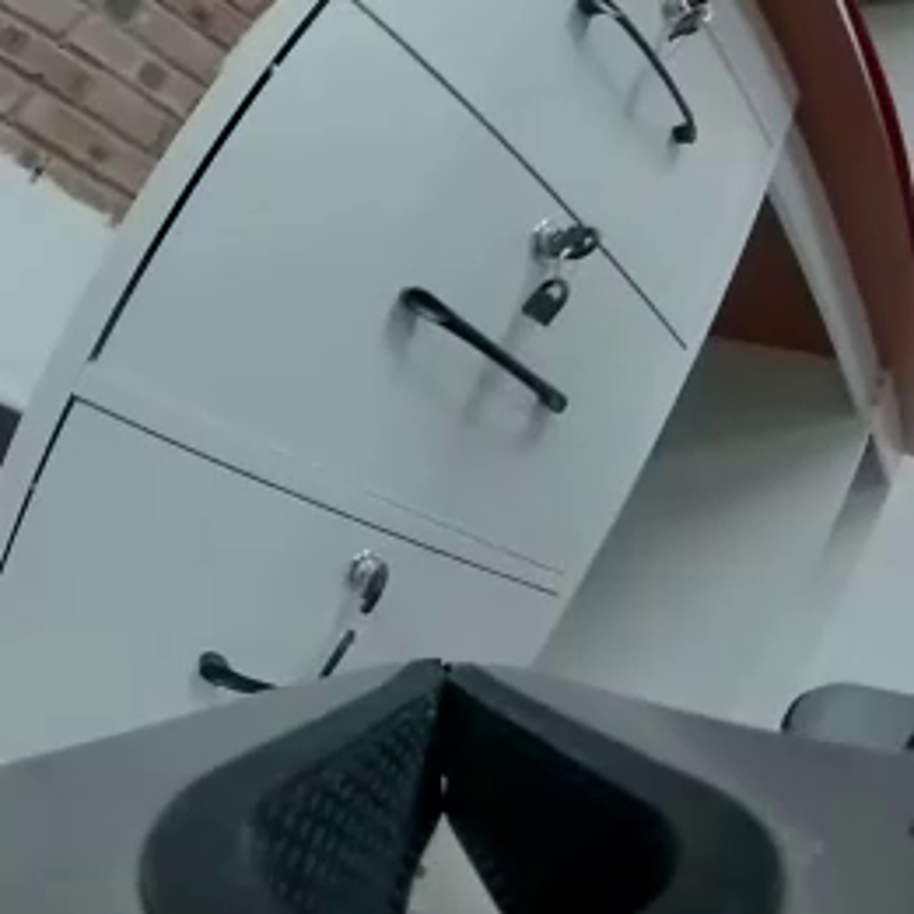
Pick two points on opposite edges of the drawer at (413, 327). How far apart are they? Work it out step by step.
Physical size ≈ 17.1 cm
Endpoints: (331, 478), (510, 153)
Size in pixels = √((510 − 331)² + (478 − 153)²) = 371 px
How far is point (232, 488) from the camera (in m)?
0.206
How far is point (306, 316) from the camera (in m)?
0.205
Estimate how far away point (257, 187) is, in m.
0.183
